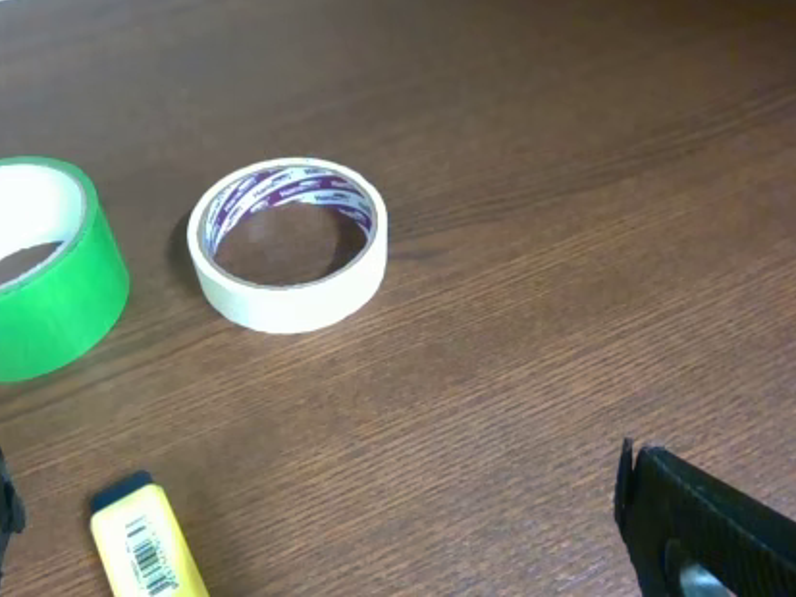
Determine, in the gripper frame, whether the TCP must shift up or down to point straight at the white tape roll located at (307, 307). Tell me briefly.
Shift down.
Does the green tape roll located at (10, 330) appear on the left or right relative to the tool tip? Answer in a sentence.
The side of the gripper that the green tape roll located at (10, 330) is on is the left.
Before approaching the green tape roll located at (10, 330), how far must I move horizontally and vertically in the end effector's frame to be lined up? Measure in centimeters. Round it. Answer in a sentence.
It's 12 cm left and 6 cm down in the gripper's frame.
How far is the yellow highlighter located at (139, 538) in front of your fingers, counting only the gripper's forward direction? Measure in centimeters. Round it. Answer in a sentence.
The along-axis distance from the fingertips to the yellow highlighter located at (139, 538) works out to 7 cm.
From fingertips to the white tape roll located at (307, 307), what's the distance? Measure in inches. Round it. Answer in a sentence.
The distance separating the white tape roll located at (307, 307) from the fingertips is 7 in.
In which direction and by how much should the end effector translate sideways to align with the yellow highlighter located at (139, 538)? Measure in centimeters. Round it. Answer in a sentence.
The off-center distance of the yellow highlighter located at (139, 538) from the gripper centerline is 6 cm left.
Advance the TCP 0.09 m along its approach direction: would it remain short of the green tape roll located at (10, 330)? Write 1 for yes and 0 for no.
1
